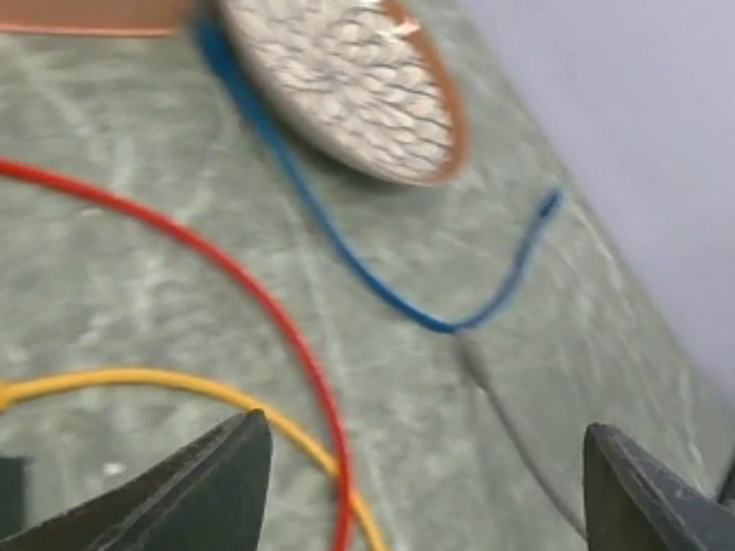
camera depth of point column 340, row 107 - 57.6 centimetres.
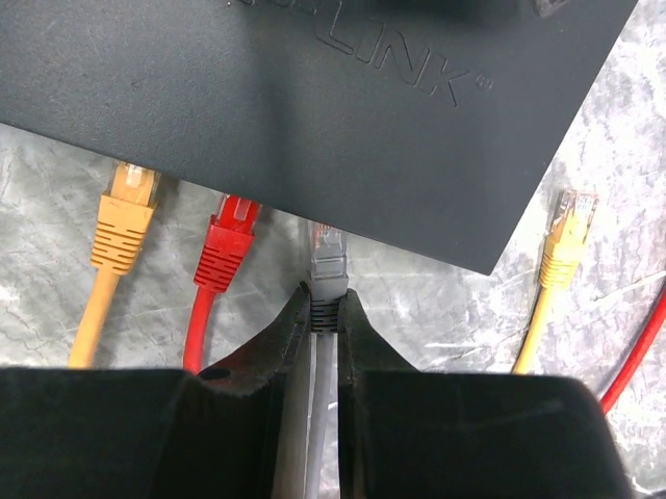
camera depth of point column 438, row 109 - 11.1 centimetres.
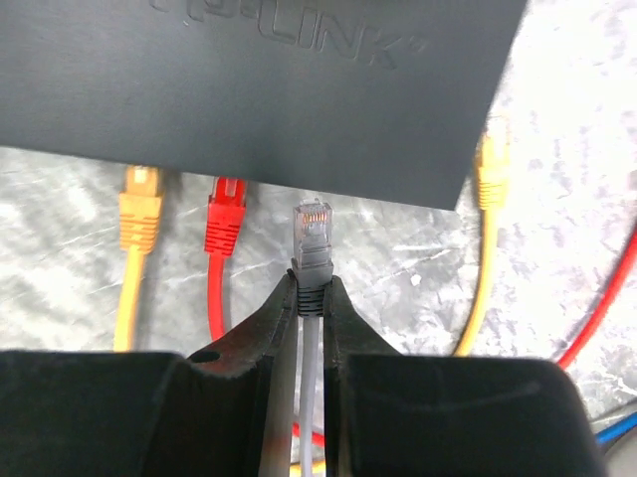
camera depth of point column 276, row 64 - 11.7 centimetres.
